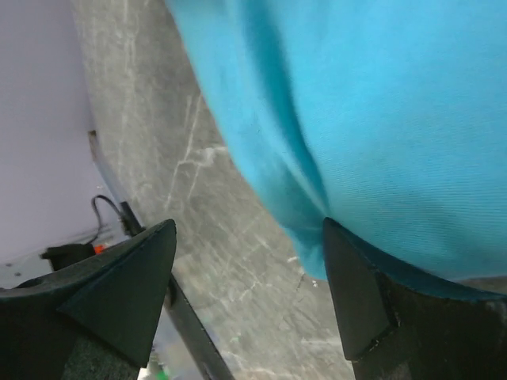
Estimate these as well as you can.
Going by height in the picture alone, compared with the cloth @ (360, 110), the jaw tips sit lower.
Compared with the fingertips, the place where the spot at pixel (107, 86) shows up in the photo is higher.
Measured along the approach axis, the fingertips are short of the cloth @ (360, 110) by 1.3 cm.
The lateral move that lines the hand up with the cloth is 4.2 cm right.
